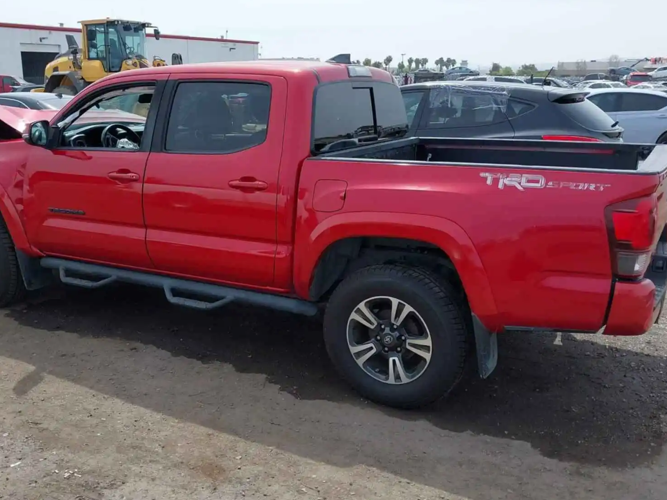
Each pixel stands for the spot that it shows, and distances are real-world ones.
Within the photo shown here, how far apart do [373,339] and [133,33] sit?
75.6 feet

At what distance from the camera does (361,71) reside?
4.95 metres

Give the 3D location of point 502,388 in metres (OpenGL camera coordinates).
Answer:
(1.08, -0.88, -4.49)

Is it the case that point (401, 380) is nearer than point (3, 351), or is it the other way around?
point (401, 380)

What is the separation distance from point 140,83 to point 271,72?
1.09 metres

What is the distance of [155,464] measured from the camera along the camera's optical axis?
3567 mm

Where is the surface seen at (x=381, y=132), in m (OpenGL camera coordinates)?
(0.35, 0.86, -5.12)

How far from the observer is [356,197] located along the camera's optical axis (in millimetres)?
3999

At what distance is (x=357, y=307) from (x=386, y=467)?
0.95 metres

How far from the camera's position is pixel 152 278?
16.1 ft

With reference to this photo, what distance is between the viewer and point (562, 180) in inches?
138

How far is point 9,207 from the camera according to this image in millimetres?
5377

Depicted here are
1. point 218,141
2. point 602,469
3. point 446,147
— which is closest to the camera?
point 602,469

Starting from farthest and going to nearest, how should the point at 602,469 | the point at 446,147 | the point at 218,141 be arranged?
the point at 446,147 > the point at 218,141 > the point at 602,469

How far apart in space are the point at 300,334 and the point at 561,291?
91.5 inches

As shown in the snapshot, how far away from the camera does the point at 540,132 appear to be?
25.5ft

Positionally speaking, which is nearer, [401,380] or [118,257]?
[401,380]

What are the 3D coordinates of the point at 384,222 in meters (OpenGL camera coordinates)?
(0.29, 0.15, -3.91)

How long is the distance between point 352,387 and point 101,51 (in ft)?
72.7

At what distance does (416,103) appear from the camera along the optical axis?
8.35 metres

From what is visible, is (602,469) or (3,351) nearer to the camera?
(602,469)

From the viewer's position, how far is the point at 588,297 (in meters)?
3.54

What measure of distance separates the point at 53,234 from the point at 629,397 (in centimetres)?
419
